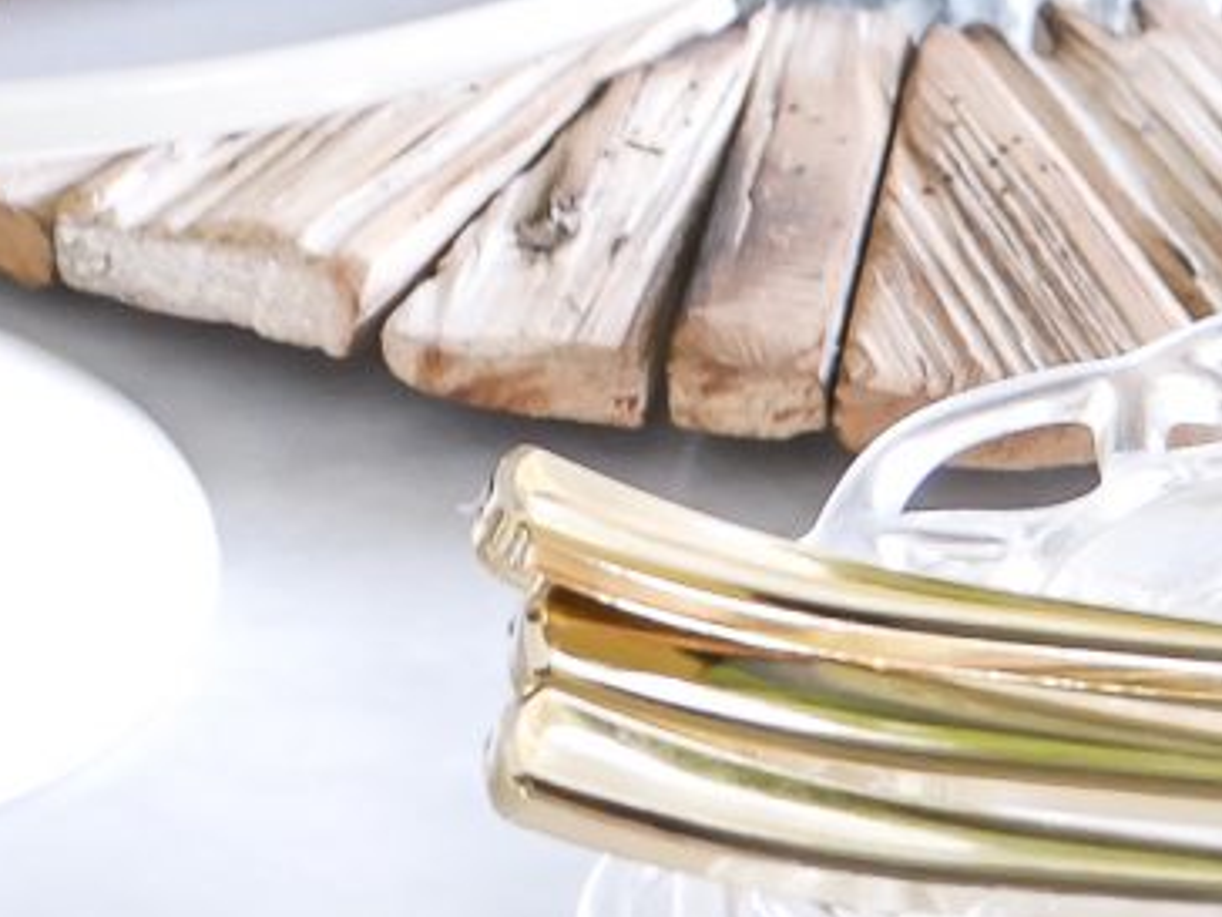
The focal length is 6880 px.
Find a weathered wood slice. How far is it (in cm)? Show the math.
Pixel: (787, 230)
Opposite edges: (733, 434), (844, 15)
Apparent size = √((844 − 733)² + (434 − 15)²) = 433 px
Real size ≈ 5.2 cm
Distance = focal length × real size / apparent size = 6880 × 5.2 / 433 = 82.6 cm
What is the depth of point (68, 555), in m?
0.78
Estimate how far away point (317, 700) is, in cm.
76.8
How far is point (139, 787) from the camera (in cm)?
75.6
